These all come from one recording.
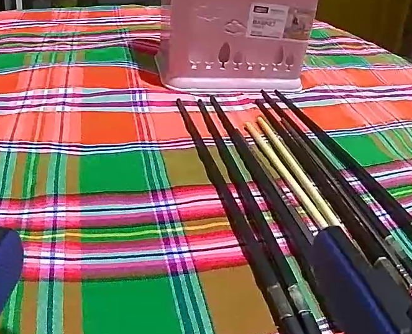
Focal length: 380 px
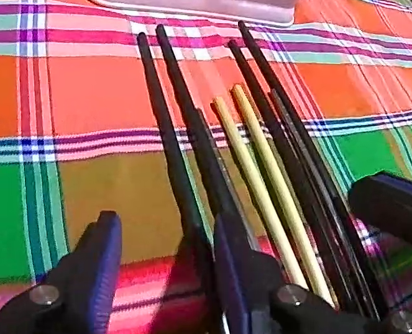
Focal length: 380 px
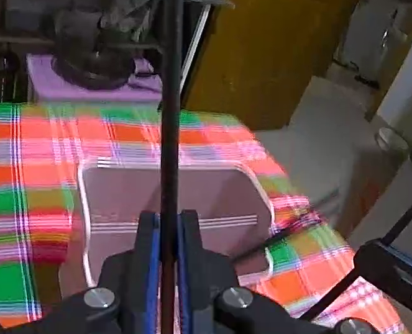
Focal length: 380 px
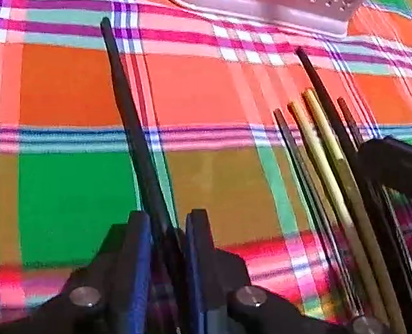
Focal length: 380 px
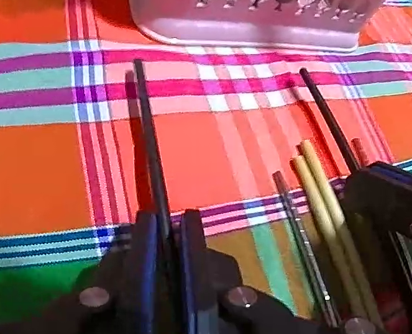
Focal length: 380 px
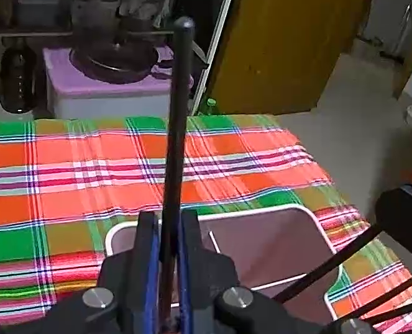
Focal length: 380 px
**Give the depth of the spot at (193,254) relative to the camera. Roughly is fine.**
4 inches

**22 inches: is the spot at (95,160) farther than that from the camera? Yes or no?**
no

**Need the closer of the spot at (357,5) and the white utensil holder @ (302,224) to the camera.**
the white utensil holder @ (302,224)

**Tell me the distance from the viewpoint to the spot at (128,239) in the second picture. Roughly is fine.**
5 inches

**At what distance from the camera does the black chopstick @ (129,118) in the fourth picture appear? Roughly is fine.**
6 inches

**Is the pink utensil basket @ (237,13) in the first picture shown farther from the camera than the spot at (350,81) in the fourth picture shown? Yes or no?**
yes

